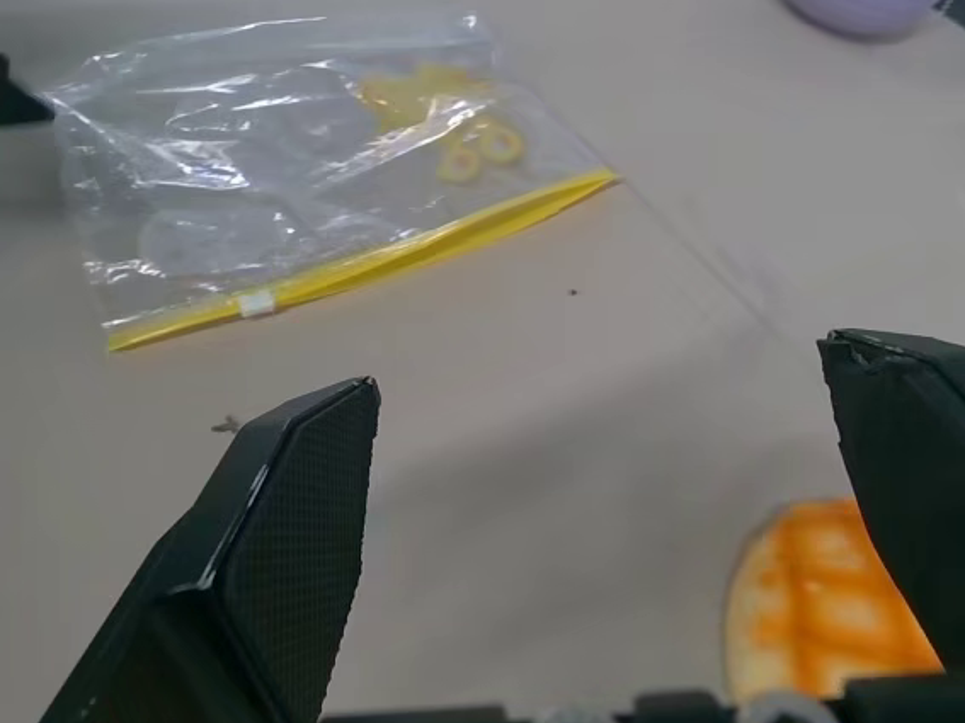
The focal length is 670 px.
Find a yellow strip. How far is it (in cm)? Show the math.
Position in the image: (508, 216)
Opposite edges: (109, 350), (606, 186)
Apparent size = sqrt((606 - 109)^2 + (350 - 186)^2) = 523 px
Physical size: about 20.3 cm
Depth = focal length * physical size / apparent size = 670 * 20.3 / 523 = 26.0 cm
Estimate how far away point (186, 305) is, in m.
0.227
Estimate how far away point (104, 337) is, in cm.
21.4
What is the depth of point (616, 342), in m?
0.254
